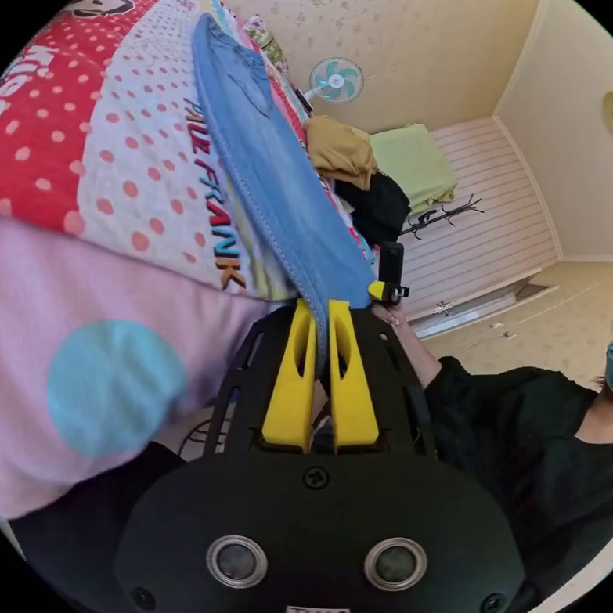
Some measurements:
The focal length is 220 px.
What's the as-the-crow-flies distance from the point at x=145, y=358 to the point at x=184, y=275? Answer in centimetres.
5.2
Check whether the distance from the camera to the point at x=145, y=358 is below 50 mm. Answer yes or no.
No.
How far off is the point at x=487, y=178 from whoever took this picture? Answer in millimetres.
1932
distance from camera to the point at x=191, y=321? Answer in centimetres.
12.4
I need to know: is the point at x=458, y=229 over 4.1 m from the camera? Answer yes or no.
No.
